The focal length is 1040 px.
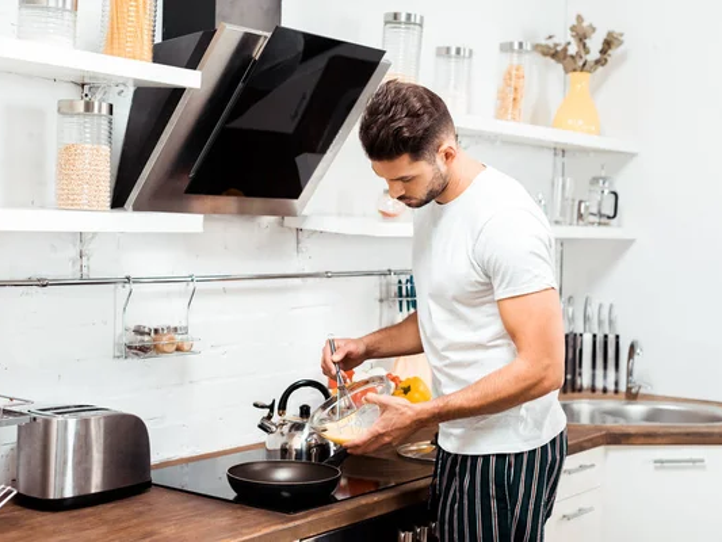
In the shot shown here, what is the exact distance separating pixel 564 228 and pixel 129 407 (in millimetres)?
1688

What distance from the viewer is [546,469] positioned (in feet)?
7.32

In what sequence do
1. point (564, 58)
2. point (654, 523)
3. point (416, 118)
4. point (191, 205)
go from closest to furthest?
point (416, 118) < point (191, 205) < point (654, 523) < point (564, 58)

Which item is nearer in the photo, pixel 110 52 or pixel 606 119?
pixel 110 52

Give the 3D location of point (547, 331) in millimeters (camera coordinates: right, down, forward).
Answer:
(371, 120, 2054)

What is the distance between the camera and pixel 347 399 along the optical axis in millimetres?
2313

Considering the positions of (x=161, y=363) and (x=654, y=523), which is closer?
(x=161, y=363)

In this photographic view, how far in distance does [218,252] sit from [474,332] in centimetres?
86

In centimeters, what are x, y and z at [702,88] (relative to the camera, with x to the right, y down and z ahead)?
(122, -65, 370)

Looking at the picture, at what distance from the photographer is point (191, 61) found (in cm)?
233

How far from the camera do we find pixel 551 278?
209cm

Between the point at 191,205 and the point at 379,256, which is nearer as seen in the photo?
the point at 191,205

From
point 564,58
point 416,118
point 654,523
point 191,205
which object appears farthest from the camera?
point 564,58

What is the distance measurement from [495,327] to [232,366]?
0.91 m

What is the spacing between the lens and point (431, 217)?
2296mm

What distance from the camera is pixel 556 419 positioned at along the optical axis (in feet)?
7.49

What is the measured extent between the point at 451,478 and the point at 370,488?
21cm

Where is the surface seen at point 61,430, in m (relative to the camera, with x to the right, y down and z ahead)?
(-0.62, 0.33, 2.16)

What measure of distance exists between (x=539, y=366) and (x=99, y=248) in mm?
1090

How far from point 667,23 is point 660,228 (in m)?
0.75

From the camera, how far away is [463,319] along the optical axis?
7.24ft

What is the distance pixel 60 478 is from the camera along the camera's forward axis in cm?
215

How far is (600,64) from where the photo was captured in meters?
3.85
